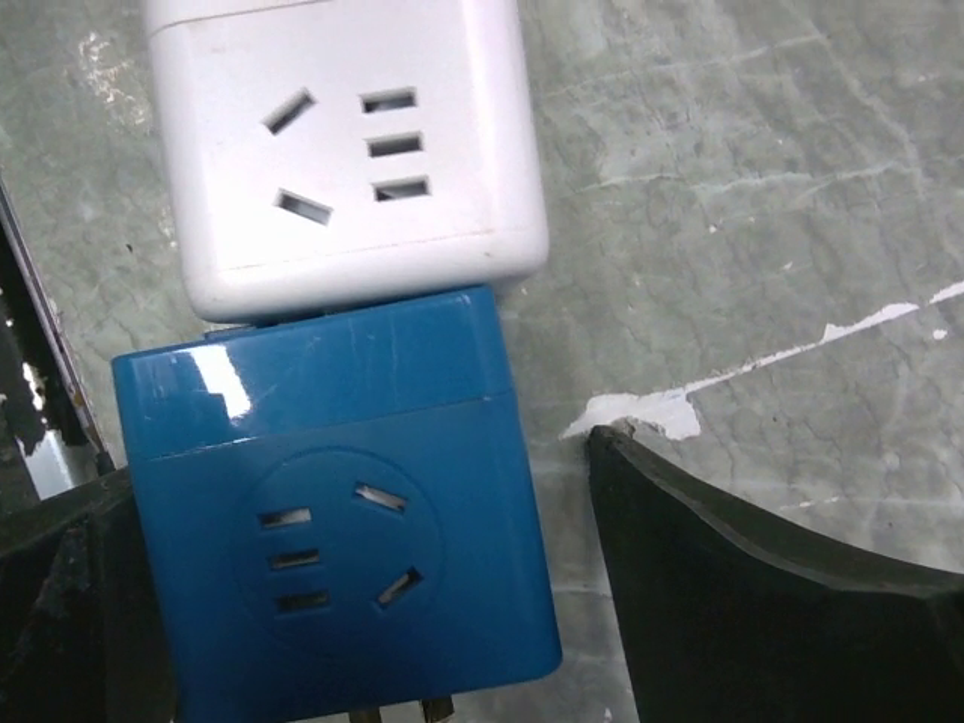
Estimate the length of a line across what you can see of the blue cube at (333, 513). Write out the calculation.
True size ≈ 5.6 cm
Endpoints: (148, 548), (528, 477)
Size in pixels = √((528 − 148)² + (548 − 477)²) = 387 px
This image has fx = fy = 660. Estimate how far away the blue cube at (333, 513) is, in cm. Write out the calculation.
Distance from the camera = focal length × true size ÷ size in pixels = 660 × 5.6 ÷ 387 = 9.6 cm
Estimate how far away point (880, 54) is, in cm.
14.8
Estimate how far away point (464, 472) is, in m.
0.094
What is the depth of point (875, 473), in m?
0.153
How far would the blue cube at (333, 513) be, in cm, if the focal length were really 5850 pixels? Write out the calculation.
Distance from the camera = focal length × true size ÷ size in pixels = 5850 × 5.6 ÷ 387 = 84.7 cm
